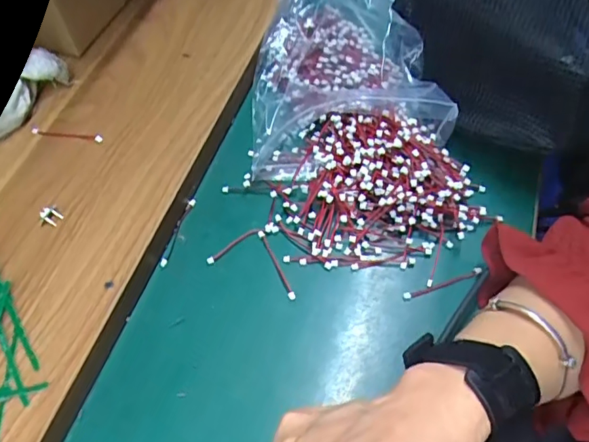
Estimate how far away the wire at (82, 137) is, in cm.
40.1
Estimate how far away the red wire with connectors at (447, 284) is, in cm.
36.0
